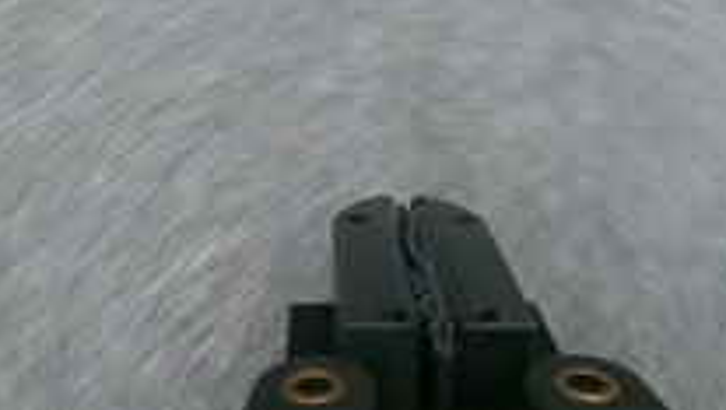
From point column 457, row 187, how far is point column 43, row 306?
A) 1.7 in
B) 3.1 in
B)
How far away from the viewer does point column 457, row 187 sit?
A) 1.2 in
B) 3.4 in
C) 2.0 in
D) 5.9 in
D)
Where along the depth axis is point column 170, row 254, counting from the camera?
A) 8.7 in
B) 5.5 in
B)
